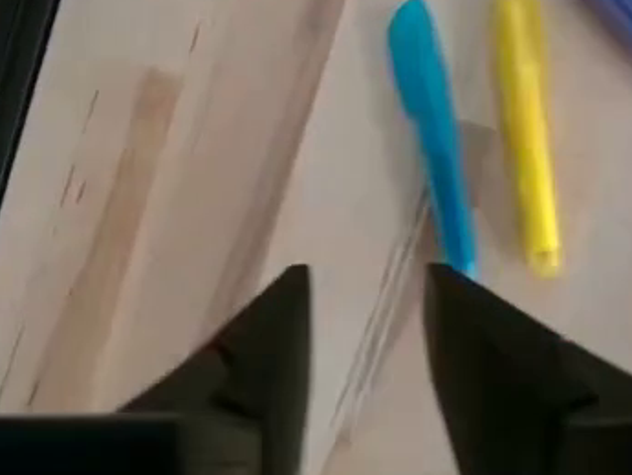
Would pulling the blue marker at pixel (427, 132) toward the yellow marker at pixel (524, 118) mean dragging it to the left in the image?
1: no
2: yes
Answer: 1: no
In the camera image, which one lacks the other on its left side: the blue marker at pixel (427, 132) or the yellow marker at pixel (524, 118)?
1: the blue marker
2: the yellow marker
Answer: 1: the blue marker
